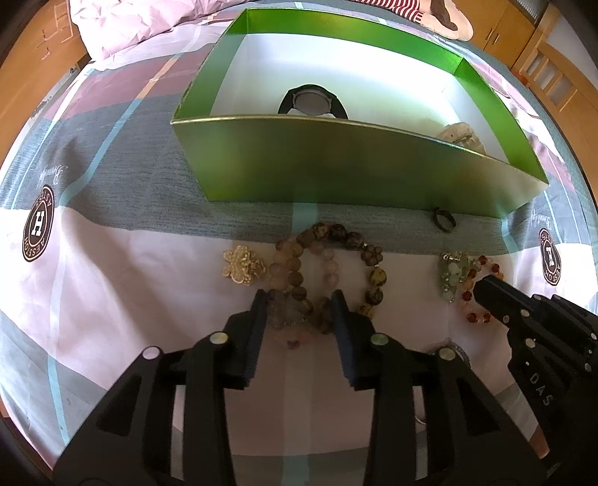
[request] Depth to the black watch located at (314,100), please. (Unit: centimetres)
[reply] 16.0 cm
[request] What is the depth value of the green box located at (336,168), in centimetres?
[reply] 11.3 cm
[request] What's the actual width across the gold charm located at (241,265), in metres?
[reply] 0.024 m
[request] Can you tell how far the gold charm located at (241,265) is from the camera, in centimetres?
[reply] 12.8 cm
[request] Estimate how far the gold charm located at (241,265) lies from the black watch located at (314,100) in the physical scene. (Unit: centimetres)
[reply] 13.7 cm
